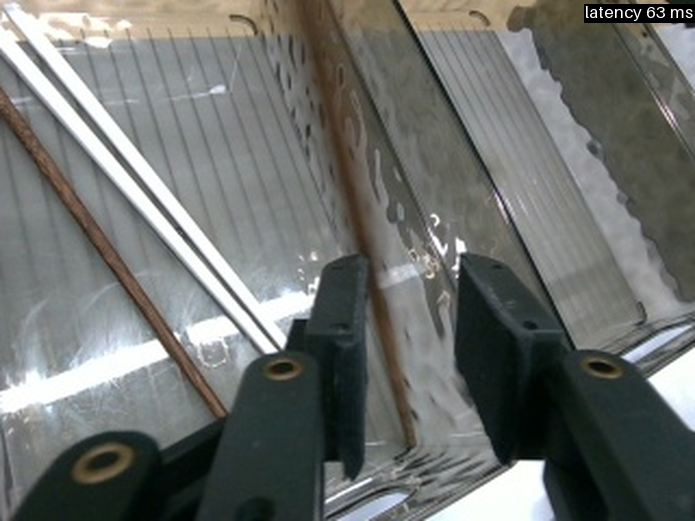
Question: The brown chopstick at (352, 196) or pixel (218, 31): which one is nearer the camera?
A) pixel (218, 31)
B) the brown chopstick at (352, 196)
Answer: B

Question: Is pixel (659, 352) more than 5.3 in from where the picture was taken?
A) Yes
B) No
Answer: A

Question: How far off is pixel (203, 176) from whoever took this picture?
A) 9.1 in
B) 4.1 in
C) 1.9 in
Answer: A

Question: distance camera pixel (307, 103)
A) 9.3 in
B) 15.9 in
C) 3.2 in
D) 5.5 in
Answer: A

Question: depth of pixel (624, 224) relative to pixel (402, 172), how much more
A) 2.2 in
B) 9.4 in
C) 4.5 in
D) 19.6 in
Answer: C

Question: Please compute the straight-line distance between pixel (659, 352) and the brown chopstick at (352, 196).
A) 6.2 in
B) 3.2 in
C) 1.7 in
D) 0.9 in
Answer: A

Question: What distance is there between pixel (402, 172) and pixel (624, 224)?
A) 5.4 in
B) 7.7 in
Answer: B

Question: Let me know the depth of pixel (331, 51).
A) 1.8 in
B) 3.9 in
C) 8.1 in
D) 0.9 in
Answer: C

